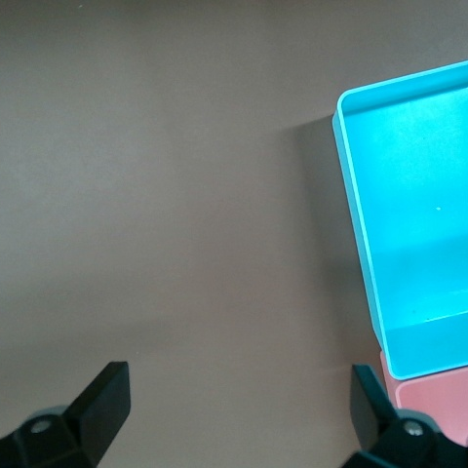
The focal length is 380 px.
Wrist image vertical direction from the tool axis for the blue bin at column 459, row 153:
up
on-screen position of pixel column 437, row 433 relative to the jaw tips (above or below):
below
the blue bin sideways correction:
10.1 in right
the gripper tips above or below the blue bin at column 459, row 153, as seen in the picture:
below
